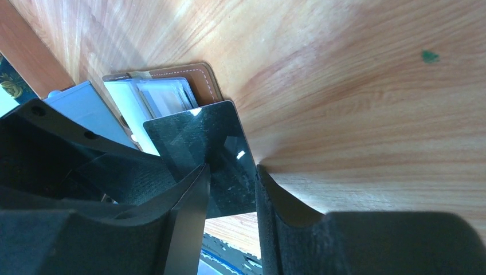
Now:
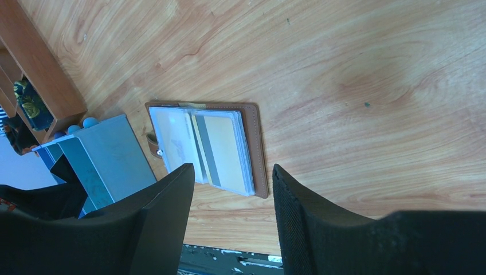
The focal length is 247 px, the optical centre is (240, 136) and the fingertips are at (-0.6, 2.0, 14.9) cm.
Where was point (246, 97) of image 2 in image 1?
[195, 55]
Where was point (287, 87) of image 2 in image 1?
[246, 31]
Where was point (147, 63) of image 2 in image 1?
[84, 17]
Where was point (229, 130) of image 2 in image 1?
[177, 106]
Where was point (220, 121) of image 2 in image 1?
[166, 95]
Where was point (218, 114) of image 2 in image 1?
[161, 86]
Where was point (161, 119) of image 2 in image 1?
[117, 97]
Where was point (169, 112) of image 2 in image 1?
[120, 88]
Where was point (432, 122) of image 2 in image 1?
out of view
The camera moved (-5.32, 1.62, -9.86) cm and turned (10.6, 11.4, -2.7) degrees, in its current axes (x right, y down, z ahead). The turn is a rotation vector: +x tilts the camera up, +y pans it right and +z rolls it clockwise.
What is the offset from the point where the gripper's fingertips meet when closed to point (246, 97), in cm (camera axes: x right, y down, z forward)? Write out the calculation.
Same point in image 1: (195, 55)
Lens distortion: small
With the camera's turn undone = (195, 55) rotated by (-10.6, -11.4, 2.7) degrees = (148, 97)
Shift in x = 148 − 246 = -98 px
Pixels from centre = 148 − 240 = -92 px
Depth = (focal length × move right − pixels from centre × move ahead) / shift = (247 × (-5.32) − (-92) × (-9.86)) / (-98) = (-1314.04 − 907.12) / (-98) = -2221.16 / (-98) = 22.7 cm
Right of the camera = (x − centre x) × depth / focal length = (246 − 240) × 22.7 / 247 = 0.6 cm
Down from the camera = (y − centre y) × depth / focal length = (97 − 136) × 22.7 / 247 = -3.6 cm
From the fingertips = (right, down, depth) − fingertips = (0.6, -3.6, 22.7) − (-0.6, 2.0, 14.9) = (1.2, -5.6, 7.8) cm
Is that point where the fingertips would close? no
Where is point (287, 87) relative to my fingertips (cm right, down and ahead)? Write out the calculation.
Same point in image 1: (246, 31)
Lens distortion: small
With the camera's turn undone = (246, 31) rotated by (-10.6, -11.4, 2.7) degrees = (201, 80)
Shift in x = 201 − 287 = -86 px
Pixels from centre = 201 − 240 = -39 px
Depth = (focal length × move right − pixels from centre × move ahead) / shift = (247 × (-5.32) − (-39) × (-9.86)) / (-86) = (-1314.04 − 384.54) / (-86) = -1698.58 / (-86) = 19.8 cm
Right of the camera = (x − centre x) × depth / focal length = (287 − 240) × 19.8 / 247 = 3.8 cm
Down from the camera = (y − centre y) × depth / focal length = (87 − 136) × 19.8 / 247 = -3.9 cm
From the fingertips = (right, down, depth) − fingertips = (3.8, -3.9, 19.8) − (-0.6, 2.0, 14.9) = (4.4, -5.9, 4.9) cm
Is that point where the fingertips would close? no
